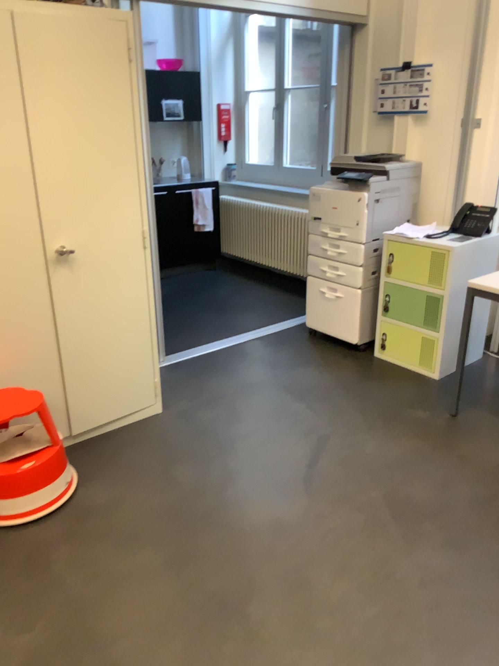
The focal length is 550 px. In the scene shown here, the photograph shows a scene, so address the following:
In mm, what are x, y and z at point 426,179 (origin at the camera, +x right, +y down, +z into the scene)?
(1164, -956, 3596)

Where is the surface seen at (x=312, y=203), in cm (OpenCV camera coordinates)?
(43, -84, 374)

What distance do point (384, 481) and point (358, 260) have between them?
5.09 feet

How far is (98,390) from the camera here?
2.68 m

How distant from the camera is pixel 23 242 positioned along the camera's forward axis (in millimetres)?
2254

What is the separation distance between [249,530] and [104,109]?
1814 millimetres

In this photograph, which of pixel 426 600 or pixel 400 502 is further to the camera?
pixel 400 502

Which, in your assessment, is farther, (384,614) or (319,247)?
(319,247)

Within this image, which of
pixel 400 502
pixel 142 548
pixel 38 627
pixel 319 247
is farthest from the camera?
pixel 319 247

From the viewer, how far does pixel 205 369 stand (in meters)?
3.45

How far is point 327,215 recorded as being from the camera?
3641 millimetres

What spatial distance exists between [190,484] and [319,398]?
1.02 metres

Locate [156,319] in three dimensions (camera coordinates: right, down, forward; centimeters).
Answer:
(-48, -3, 285)

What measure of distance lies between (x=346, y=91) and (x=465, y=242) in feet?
5.73

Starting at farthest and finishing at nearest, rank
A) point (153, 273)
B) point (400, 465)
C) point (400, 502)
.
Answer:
point (153, 273)
point (400, 465)
point (400, 502)

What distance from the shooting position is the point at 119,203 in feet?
8.17

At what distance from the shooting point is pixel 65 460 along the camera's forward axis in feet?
8.10

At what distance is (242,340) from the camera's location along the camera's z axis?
3.88 metres

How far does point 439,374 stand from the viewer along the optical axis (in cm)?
331

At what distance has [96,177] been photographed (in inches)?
93.7

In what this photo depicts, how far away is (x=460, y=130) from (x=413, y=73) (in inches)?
19.8

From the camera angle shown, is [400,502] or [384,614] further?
[400,502]

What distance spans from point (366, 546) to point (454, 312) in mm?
1607
